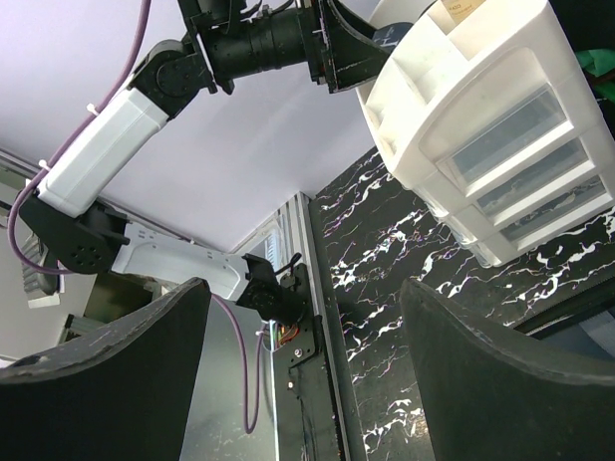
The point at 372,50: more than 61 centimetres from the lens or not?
no
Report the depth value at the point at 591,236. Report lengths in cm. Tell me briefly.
The depth of the point at 591,236 is 42.8 centimetres.
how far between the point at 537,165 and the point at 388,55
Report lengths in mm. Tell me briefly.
distance from the point at 537,165 to the point at 388,55 is roughly 190 millimetres
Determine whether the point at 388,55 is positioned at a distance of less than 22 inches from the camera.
yes
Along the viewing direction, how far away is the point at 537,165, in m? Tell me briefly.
The point at 537,165 appears at a camera distance of 0.379 metres.
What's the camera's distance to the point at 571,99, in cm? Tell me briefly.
Seen from the camera, the point at 571,99 lies at a depth of 32.1 centimetres.
